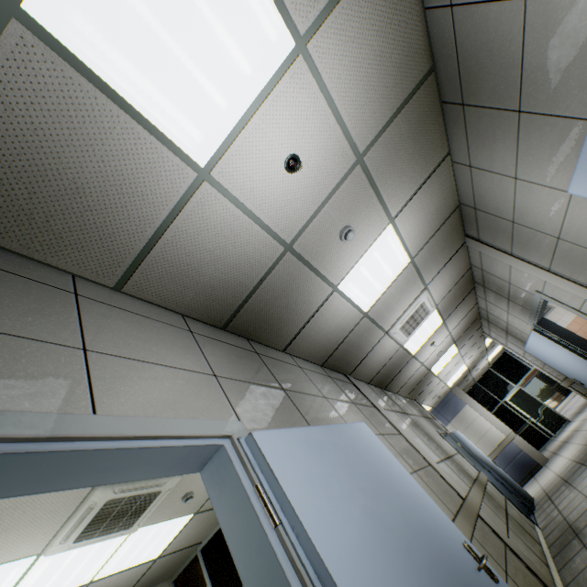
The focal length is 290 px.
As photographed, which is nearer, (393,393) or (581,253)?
(581,253)

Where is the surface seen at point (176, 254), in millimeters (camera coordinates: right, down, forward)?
(-839, -280, 2105)

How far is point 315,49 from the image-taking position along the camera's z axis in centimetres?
190

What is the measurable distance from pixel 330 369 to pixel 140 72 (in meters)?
4.05

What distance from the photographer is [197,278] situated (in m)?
2.31

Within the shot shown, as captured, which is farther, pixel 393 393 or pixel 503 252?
pixel 393 393

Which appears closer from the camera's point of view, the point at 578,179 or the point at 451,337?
the point at 578,179

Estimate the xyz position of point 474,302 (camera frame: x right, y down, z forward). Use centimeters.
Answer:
(430, 21, 696)

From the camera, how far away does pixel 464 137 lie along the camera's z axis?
298 cm

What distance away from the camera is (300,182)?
2373mm

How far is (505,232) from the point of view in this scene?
3.88m

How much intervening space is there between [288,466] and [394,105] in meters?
2.82

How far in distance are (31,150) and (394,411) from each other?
18.9 feet

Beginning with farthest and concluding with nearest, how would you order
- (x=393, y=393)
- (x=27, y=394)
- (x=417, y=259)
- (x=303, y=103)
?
(x=393, y=393), (x=417, y=259), (x=303, y=103), (x=27, y=394)

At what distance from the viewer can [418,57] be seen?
238 centimetres

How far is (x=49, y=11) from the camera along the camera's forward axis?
122 cm

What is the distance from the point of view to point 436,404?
11.3 meters

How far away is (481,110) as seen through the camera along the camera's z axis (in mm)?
2592

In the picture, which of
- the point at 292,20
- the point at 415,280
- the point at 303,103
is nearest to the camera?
the point at 292,20

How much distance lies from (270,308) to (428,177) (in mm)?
2333

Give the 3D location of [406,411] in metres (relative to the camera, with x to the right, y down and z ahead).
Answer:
(2.43, 2.53, 6.29)

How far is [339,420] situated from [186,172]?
8.38 feet

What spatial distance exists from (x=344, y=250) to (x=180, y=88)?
81.0 inches
